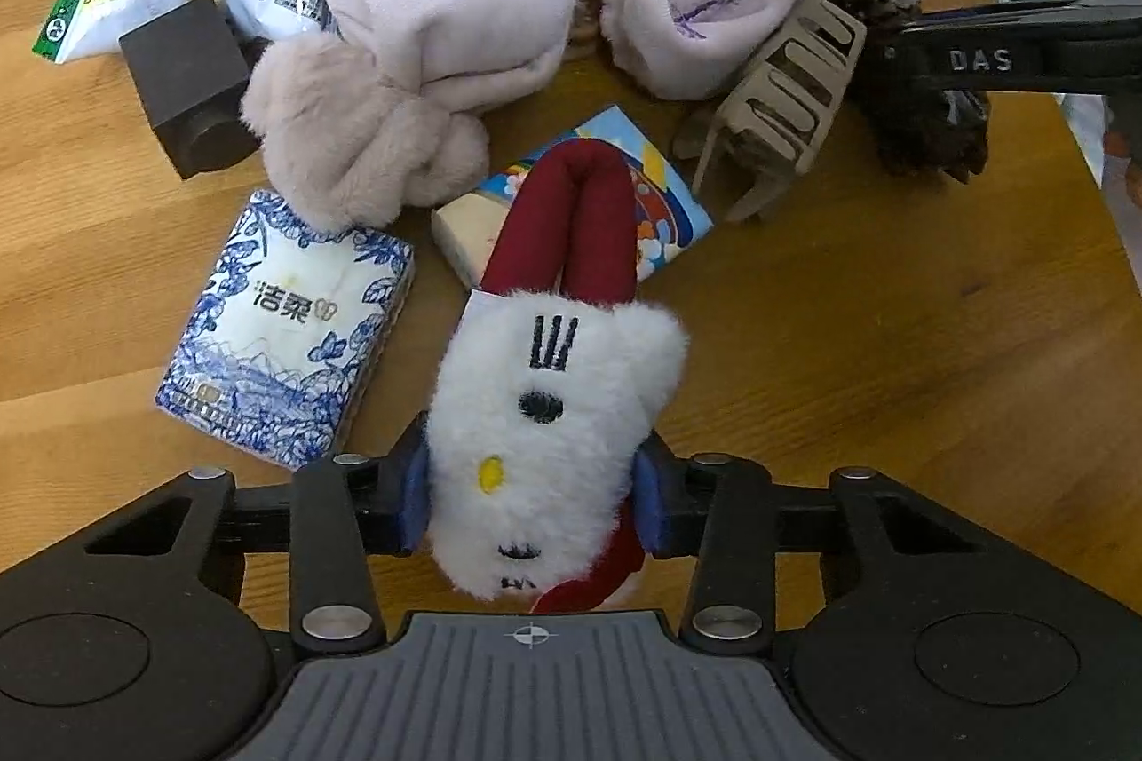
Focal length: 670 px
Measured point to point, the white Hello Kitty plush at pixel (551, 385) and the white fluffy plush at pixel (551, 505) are 23 mm apart.
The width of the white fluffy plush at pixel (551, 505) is 41 mm.
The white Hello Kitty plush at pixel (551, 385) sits 124 mm from the camera.
